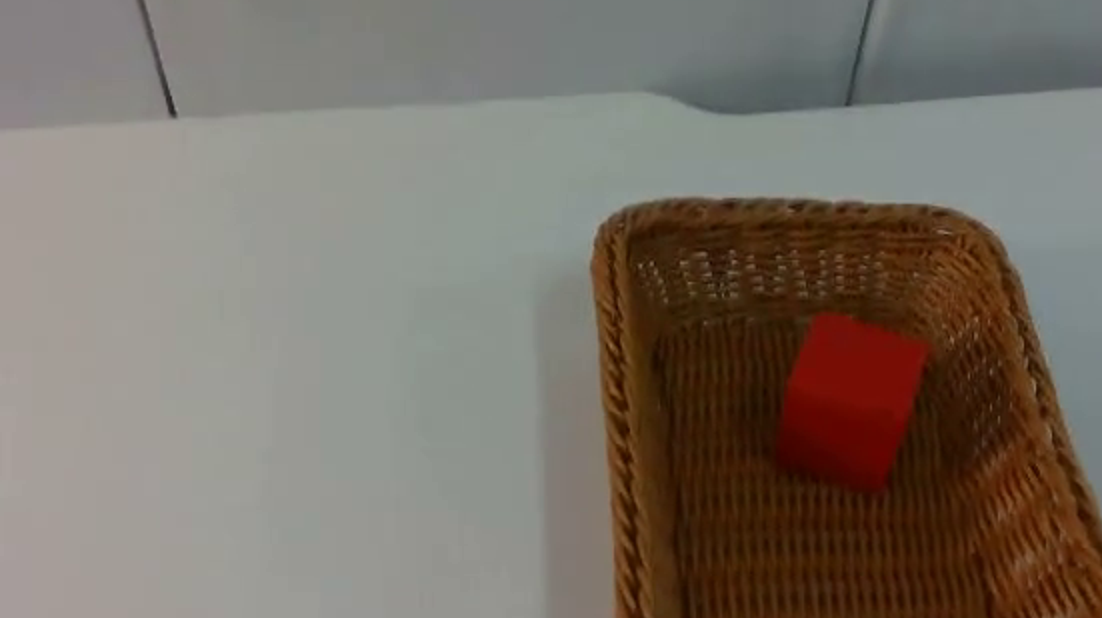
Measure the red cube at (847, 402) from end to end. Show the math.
Real size ≈ 6.5 cm
Opposite edges: (826, 476), (870, 326)
Size in the image = √((870 - 826)² + (476 - 326)²) = 156 px
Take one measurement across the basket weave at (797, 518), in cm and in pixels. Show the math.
Real size ≈ 18.4 cm
Opposite edges: (615, 530), (1092, 499)
Size in the image = √((1092 - 615)² + (530 - 499)²) = 478 px
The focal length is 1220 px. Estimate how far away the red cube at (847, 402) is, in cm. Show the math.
Depth = focal length × real size / size in the image = 1220 × 6.5 / 156 = 50.8 cm
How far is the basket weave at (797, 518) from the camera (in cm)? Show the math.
Depth = focal length × real size / size in the image = 1220 × 18.4 / 478 = 47.0 cm
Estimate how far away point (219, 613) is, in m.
0.480
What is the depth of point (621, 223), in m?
0.543
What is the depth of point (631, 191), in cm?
65.4
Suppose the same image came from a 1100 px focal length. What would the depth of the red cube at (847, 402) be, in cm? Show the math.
Depth = focal length × real size / size in the image = 1100 × 6.5 / 156 = 45.8 cm
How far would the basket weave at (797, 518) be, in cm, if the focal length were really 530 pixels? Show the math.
Depth = focal length × real size / size in the image = 530 × 18.4 / 478 = 20.4 cm
